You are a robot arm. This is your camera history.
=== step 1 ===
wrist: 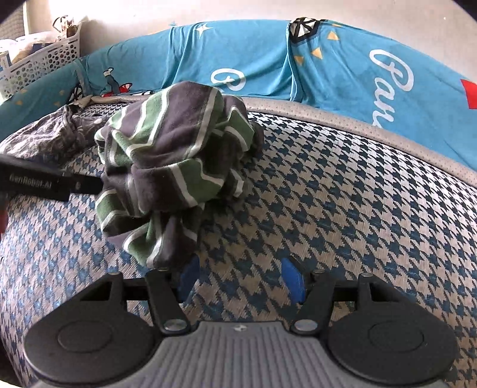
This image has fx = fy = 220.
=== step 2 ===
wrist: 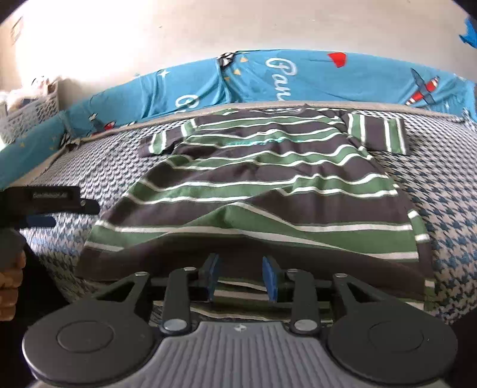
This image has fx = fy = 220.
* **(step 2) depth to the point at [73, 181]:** 0.418 m
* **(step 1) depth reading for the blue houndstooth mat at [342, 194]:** 0.214 m
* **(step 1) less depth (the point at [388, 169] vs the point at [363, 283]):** the point at [363, 283]
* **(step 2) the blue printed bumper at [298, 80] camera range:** 0.536 m
